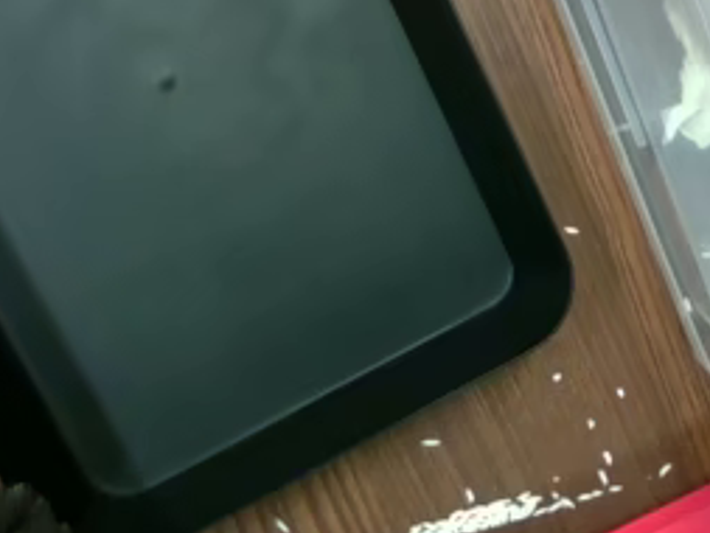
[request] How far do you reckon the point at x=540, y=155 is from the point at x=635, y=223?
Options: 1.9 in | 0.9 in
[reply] 1.9 in
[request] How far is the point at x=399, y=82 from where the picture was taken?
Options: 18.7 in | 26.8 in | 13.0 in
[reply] 13.0 in
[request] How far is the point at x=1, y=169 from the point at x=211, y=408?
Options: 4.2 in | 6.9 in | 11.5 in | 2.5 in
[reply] 4.2 in
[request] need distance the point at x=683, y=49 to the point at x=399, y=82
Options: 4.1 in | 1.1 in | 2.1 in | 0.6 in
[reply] 4.1 in
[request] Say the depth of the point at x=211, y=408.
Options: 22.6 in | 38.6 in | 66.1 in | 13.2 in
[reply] 13.2 in
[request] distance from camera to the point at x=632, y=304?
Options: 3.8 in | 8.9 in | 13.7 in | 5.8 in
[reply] 13.7 in
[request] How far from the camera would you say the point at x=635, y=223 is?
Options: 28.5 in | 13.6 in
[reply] 13.6 in
